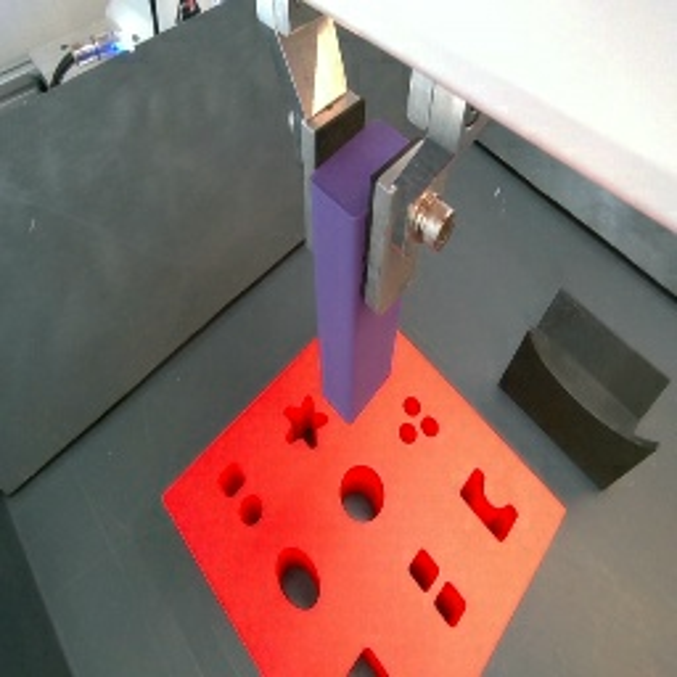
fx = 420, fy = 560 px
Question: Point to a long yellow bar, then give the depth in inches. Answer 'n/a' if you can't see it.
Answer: n/a

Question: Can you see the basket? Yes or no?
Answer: No.

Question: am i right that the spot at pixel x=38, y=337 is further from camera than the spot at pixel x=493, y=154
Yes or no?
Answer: No.

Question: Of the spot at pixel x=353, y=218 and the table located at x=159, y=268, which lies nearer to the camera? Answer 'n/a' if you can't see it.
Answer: spot at pixel x=353, y=218

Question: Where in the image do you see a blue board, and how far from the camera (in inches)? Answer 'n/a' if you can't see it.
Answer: n/a

